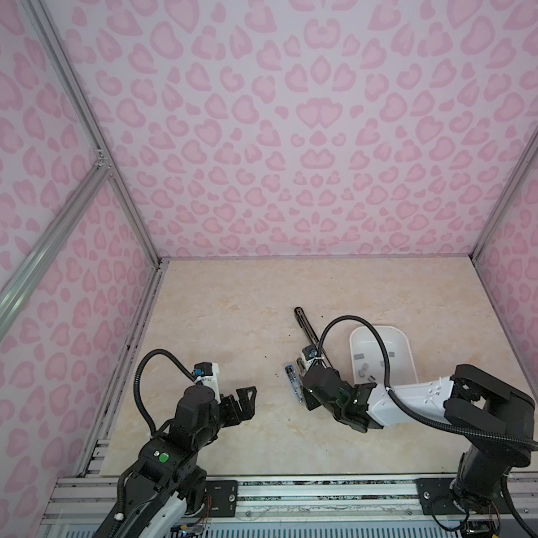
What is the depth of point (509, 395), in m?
0.488
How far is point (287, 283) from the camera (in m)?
1.165
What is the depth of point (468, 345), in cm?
100.5
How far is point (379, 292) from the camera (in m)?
1.129
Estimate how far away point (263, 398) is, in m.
0.906
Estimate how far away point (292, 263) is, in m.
1.219
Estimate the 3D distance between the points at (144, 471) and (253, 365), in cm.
44.4
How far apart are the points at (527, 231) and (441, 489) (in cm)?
76.2
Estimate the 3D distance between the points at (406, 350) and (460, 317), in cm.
26.9
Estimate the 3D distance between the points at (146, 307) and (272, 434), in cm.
60.9
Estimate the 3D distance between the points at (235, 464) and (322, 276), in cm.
64.0
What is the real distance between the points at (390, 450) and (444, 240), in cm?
75.9
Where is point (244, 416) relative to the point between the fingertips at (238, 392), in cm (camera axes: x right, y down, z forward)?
2.8, 2.3, -9.1
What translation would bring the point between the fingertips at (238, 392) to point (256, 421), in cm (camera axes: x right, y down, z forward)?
3.8, 8.8, 4.6
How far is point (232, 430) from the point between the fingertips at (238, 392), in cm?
11.2
